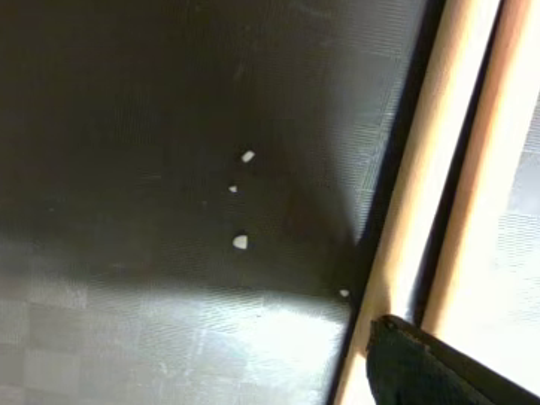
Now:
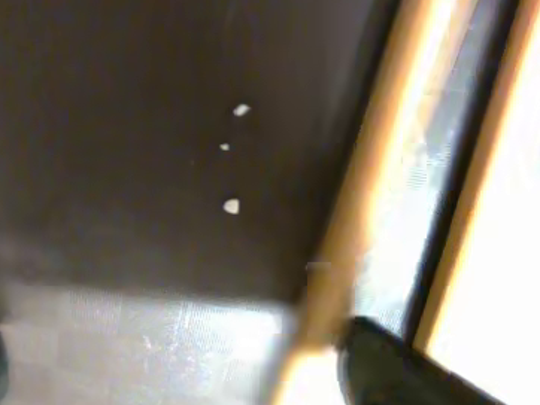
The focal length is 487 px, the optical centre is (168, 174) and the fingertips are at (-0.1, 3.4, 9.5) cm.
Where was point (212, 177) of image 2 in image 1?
[220, 215]
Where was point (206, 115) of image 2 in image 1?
[213, 160]
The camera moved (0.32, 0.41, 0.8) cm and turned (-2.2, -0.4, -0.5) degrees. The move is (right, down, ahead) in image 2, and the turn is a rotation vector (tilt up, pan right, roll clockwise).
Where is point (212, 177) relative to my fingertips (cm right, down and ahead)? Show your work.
Same point in image 1: (220, 215)
Lens distortion: small
Without the rotation = (220, 215) rotated by (2.2, 0.4, 0.5) degrees = (223, 197)
Disparity in y = 197 - 177 = 20 px
Pixels from centre = 197 - 174 = 23 px
Depth = (focal length * move down - pixels from centre * move ahead) / disparity = (487 * 0.41 - 23 * 0.8) / 20 = (199.67 - 18.4) / 20 = 181.27 / 20 = 9.1 cm
Right of the camera = (x - centre x) * depth / focal length = (212 - 168) * 9.1 / 487 = 0.8 cm
Down from the camera = (y - centre y) * depth / focal length = (177 - 174) * 9.1 / 487 = 0.1 cm
From the fingertips = (right, down, depth) - fingertips = (0.8, 0.1, 9.1) - (-0.1, 3.4, 9.5) = (0.9, -3.3, -0.4) cm
Between the fingers? no
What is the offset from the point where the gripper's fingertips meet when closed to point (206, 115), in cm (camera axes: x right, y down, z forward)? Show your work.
Same point in image 1: (213, 160)
Lens distortion: small
Without the rotation = (213, 160) rotated by (2.2, 0.4, 0.5) degrees = (217, 142)
Disparity in y = 142 - 115 = 27 px
Pixels from centre = 142 - 174 = -32 px
Depth = (focal length * move down - pixels from centre * move ahead) / disparity = (487 * 0.41 - (-32) * 0.8) / 27 = (199.67 - (-25.6)) / 27 = 225.27 / 27 = 8.3 cm
Right of the camera = (x - centre x) * depth / focal length = (206 - 168) * 8.3 / 487 = 0.6 cm
Down from the camera = (y - centre y) * depth / focal length = (115 - 174) * 8.3 / 487 = -1.0 cm
From the fingertips = (right, down, depth) - fingertips = (0.6, -1.0, 8.3) - (-0.1, 3.4, 9.5) = (0.7, -4.4, -1.2) cm
Between the fingers? no
